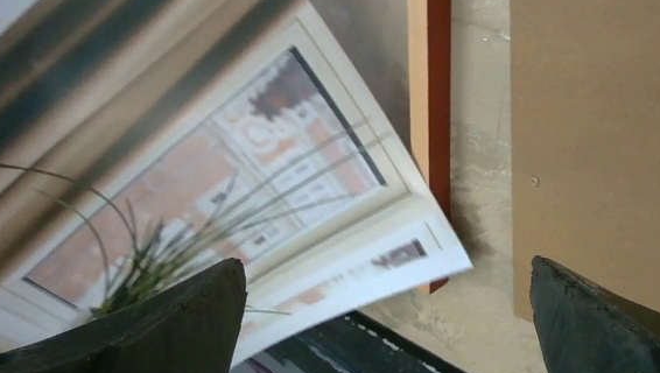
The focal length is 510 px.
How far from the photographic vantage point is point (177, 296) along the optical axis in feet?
0.37

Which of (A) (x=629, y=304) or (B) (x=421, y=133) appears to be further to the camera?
(B) (x=421, y=133)

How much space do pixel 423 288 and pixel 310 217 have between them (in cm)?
8.9

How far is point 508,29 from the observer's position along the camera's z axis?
0.24 m

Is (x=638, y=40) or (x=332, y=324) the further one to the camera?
(x=332, y=324)

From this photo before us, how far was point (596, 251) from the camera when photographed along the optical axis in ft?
0.77

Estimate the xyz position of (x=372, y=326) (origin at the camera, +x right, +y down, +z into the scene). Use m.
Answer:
(0.037, 0.120, 0.432)

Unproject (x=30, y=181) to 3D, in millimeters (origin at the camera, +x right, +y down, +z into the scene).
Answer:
(-174, -3, 318)

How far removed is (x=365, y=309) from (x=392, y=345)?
0.04m

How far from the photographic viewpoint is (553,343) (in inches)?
4.68

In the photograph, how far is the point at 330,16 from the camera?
348mm

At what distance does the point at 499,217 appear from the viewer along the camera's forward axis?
0.921 ft

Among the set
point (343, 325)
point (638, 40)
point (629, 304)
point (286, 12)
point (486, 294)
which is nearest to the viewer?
point (629, 304)

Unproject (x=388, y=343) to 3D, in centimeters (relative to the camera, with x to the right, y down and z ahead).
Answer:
(5.0, 13.0, 41.8)

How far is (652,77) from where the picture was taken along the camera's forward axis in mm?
191

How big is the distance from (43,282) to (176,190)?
0.11 meters

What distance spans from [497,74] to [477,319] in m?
0.16

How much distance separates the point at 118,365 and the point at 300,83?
0.760ft

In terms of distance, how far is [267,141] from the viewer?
0.31 metres

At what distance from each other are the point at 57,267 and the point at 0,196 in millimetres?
55

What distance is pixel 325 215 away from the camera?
0.33 meters

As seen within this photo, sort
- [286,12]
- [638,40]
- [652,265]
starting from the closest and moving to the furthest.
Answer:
[638,40], [652,265], [286,12]

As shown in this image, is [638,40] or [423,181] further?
[423,181]
